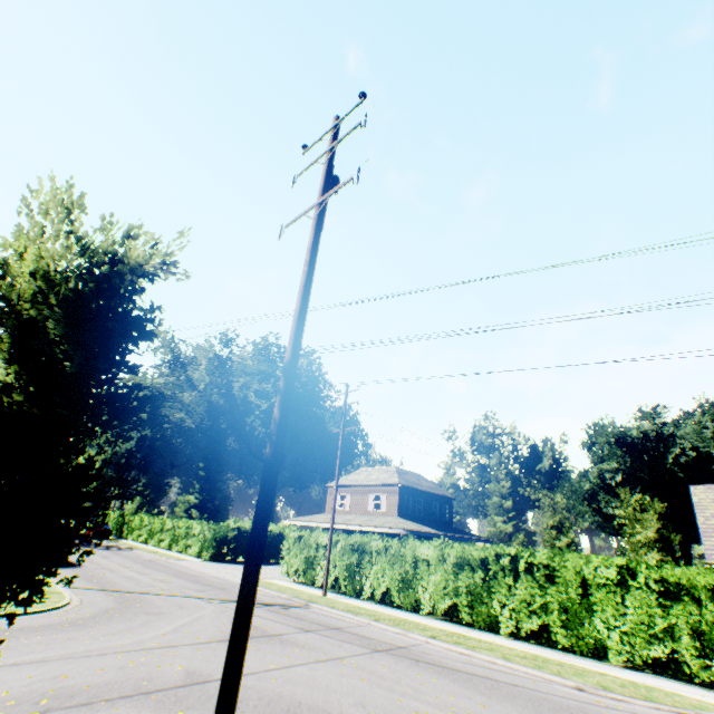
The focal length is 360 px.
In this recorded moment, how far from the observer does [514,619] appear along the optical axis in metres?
14.1

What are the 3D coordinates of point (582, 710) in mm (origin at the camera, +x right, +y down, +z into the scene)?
(5216, 8152, 8242)

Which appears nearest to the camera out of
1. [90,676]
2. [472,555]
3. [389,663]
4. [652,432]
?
[90,676]

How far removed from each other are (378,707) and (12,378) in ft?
28.9

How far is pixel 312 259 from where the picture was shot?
6.68 meters

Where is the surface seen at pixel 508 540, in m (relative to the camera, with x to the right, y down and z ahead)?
(29.43, 35.73, 69.50)

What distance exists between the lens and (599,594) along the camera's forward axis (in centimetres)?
1264

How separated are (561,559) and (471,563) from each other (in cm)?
371

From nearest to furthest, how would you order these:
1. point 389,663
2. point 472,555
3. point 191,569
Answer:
point 389,663
point 472,555
point 191,569

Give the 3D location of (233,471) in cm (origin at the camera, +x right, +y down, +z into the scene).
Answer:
(-2592, 2404, 7506)

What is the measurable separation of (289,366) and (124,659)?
28.6 feet

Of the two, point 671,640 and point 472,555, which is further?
point 472,555

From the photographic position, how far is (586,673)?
10.5m

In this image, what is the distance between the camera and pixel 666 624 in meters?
11.2

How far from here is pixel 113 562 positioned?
23.9 metres

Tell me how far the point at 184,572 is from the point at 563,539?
150 feet

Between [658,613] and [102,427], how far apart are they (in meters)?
16.4

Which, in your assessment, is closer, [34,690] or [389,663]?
[34,690]

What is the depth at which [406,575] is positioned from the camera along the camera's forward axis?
17562mm

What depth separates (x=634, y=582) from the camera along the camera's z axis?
1203 cm

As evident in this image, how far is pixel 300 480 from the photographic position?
214ft

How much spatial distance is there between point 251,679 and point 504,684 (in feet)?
21.3
